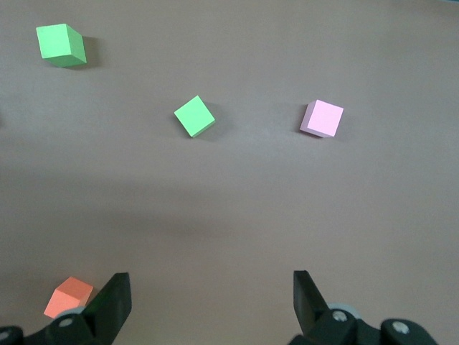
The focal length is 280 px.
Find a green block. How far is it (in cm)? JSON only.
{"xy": [61, 43], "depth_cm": 55.0}
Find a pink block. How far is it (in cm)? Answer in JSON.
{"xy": [323, 116], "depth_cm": 57.0}
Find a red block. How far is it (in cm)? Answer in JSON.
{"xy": [72, 294], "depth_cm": 59.8}
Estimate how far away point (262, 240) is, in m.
0.645
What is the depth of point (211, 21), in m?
0.607
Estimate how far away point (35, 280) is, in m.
0.649
